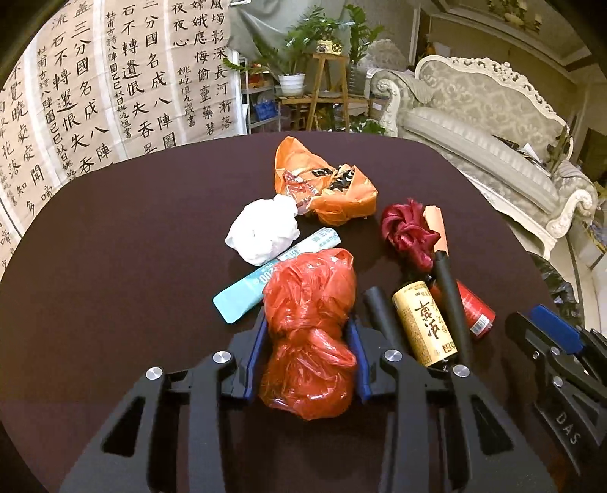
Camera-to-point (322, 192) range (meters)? 0.160 meters
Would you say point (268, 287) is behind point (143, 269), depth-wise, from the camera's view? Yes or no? No
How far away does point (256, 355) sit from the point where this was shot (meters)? 0.079 meters
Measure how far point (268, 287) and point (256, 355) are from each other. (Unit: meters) 0.033 meters
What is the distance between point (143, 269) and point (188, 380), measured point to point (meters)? 0.124 meters
